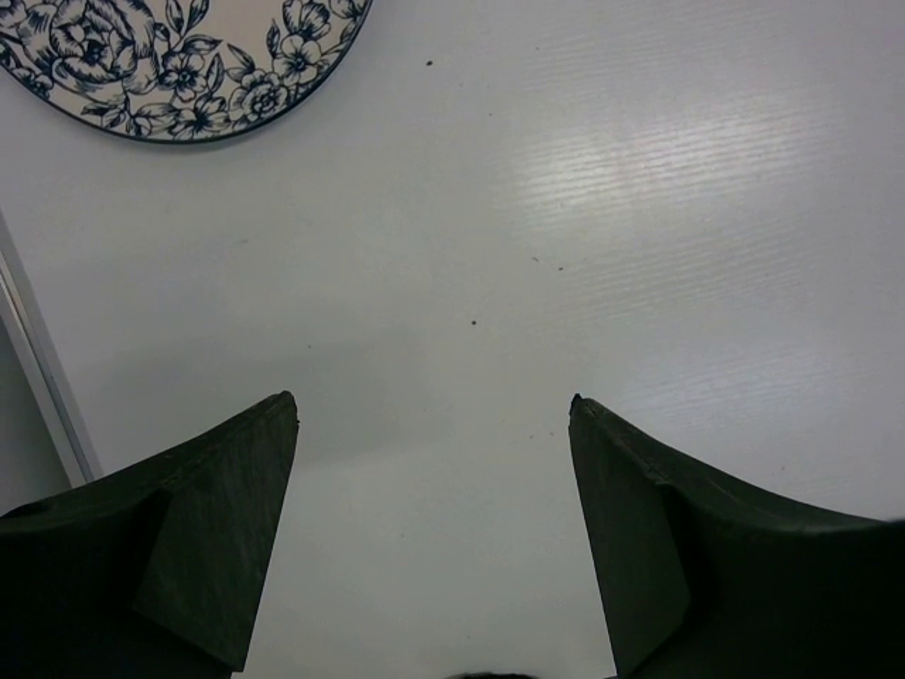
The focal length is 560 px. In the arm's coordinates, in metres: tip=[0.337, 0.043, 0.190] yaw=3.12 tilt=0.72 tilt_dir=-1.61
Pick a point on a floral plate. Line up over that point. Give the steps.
Floral plate: at (171, 71)
Spot straight below the gripper: (441, 325)
Error right in the picture: about -0.138 m
Error up in the picture: about 0.136 m
Picture right, in the arm's axes = (cos(yaw), sin(yaw)) = (cos(3.12), sin(3.12)) = (-1.000, 0.022)
Picture up, in the arm's axes = (-sin(yaw), cos(yaw)) = (-0.022, -1.000)
Move = error right * picture right + error up * picture up = -0.138 * (-1.000, 0.022) + 0.136 * (-0.022, -1.000) = (0.135, -0.139) m
New position = tip + move = (0.337, 0.043) + (0.135, -0.139) = (0.472, -0.096) m
Distance to move = sqrt(0.135^2 + (-0.139)^2) = 0.194 m
Lined up before moving (within 0.02 m)? 0.194 >= 0.02, so no
